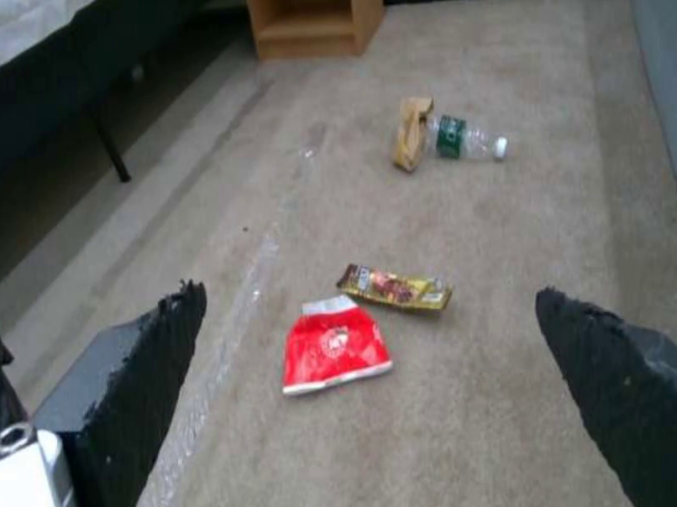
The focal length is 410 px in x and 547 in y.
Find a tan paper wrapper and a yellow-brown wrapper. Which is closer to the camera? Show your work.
Tan paper wrapper: at (411, 133), depth ≈ 94.2 cm
Yellow-brown wrapper: at (394, 287), depth ≈ 71.2 cm
Compare the depths: 71.2 < 94.2
Closer: yellow-brown wrapper
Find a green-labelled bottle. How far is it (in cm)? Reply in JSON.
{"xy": [465, 139], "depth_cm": 90.3}
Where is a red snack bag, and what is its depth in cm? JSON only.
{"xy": [334, 345], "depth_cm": 63.1}
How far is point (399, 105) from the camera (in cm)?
113.2
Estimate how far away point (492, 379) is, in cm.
59.3
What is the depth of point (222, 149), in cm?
115.5
